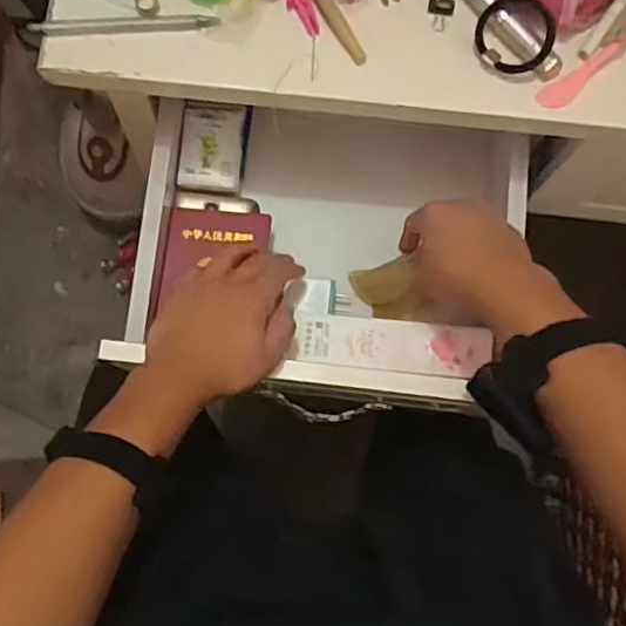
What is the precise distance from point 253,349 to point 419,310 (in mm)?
181

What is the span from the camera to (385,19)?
52.4 cm

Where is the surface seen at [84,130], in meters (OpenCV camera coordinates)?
(-0.363, -0.290, 1.075)

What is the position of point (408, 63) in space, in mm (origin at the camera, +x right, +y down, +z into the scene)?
(70, -185, 522)

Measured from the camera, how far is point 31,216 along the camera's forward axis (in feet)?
3.89

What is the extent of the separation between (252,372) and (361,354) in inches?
4.66

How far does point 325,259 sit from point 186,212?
5.17 inches

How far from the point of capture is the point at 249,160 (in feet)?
2.06

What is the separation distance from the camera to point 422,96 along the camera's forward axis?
52.5cm

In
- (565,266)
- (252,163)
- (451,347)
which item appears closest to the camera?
(451,347)

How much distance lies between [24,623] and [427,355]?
1.170 feet

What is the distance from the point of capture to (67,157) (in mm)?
1121

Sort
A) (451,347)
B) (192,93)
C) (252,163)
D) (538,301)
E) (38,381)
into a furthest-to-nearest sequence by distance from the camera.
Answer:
(38,381), (252,163), (451,347), (192,93), (538,301)

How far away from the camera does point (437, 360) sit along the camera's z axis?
0.57 metres

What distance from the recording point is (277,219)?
626 mm

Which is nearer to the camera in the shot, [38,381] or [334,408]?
[334,408]

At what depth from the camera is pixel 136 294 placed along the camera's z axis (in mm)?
559

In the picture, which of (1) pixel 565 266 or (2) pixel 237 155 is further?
(1) pixel 565 266

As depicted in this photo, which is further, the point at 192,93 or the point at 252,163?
the point at 252,163

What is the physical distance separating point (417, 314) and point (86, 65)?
334 mm

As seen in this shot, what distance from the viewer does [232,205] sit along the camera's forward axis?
0.61 metres

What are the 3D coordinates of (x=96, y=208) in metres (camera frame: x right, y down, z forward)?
(-0.361, -0.175, 1.125)

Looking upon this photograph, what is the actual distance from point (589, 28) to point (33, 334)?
0.99 m
